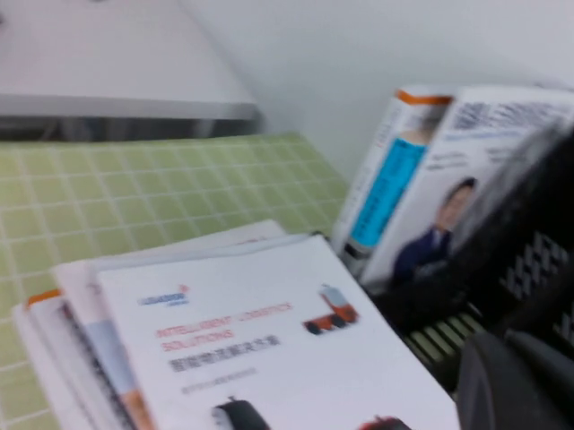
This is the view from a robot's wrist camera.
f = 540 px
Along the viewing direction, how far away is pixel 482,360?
Around 9.9 centimetres.
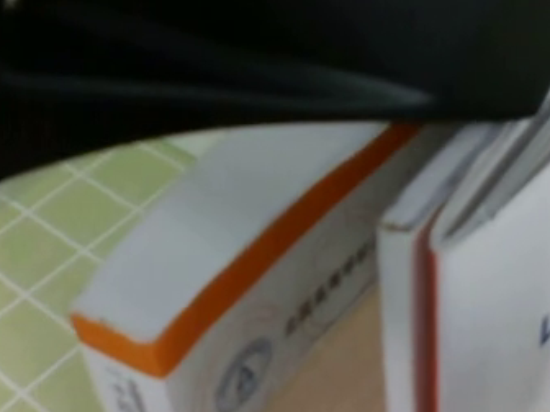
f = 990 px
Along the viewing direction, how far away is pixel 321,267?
Around 16.7 centimetres.
